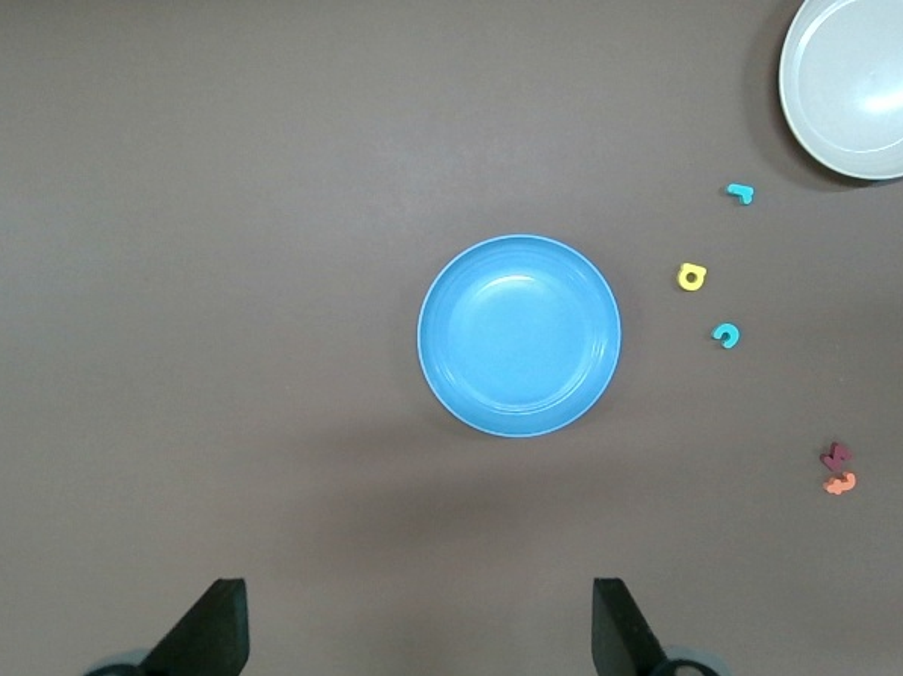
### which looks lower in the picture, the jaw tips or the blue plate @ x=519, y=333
The jaw tips.

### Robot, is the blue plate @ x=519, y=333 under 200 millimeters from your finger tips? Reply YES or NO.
NO.

